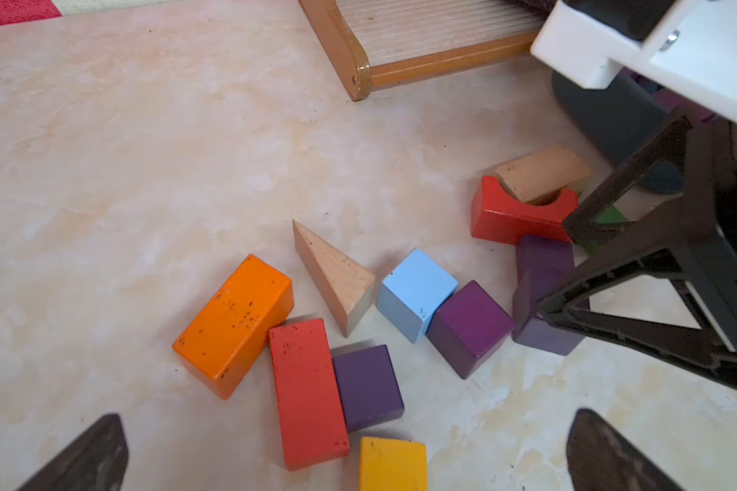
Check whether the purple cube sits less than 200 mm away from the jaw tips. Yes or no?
Yes.
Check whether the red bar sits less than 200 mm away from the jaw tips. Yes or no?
Yes.
